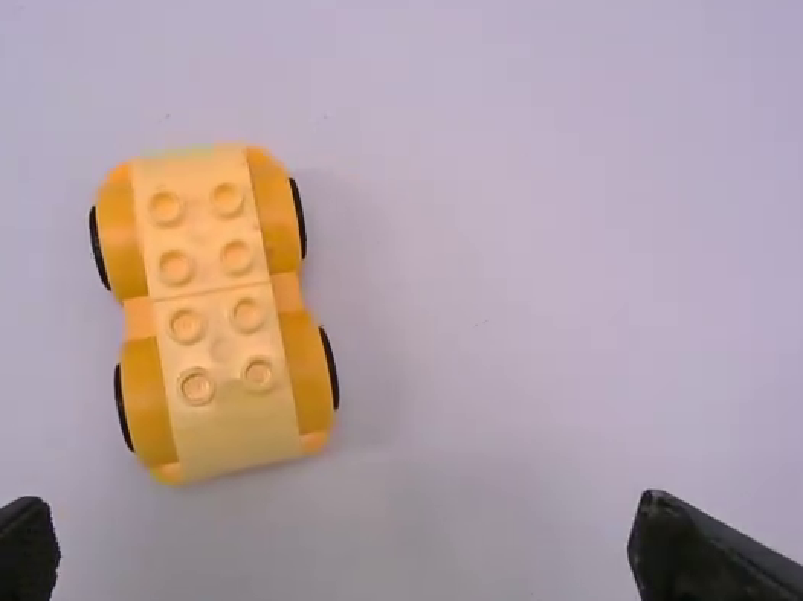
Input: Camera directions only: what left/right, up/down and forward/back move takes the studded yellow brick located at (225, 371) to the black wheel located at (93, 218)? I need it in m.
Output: 0.040 m left, then 0.041 m up, then 0.016 m forward
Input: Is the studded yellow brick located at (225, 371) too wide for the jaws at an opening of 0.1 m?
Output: no
